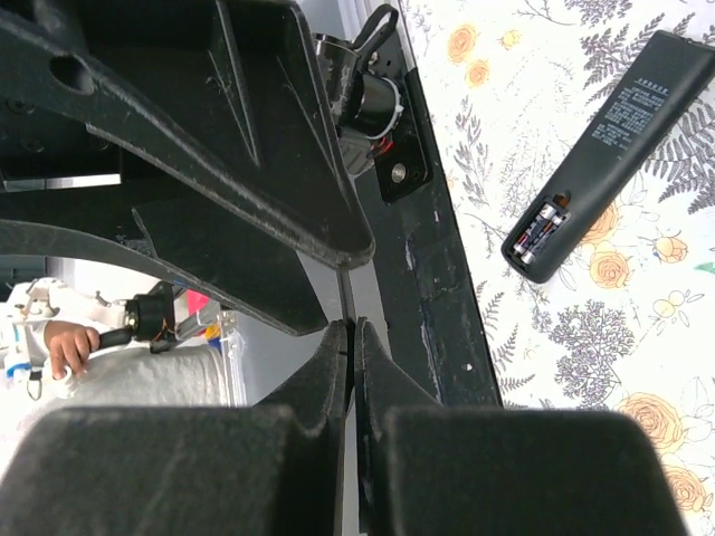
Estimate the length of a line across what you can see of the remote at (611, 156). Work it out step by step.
Physical size ~ 4.6 cm
Edge pixels: (583, 133), (634, 174)
Apparent size = sqrt((634 - 583)**2 + (174 - 133)**2) = 65 px
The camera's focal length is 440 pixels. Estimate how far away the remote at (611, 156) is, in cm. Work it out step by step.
Distance = focal length * physical size / apparent size = 440 * 4.6 / 65 = 31.1 cm
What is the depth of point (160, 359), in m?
0.99
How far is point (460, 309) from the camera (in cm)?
41.4
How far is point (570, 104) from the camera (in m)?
0.34
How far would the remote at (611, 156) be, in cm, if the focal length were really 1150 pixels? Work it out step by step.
Distance = focal length * physical size / apparent size = 1150 * 4.6 / 65 = 81.4 cm
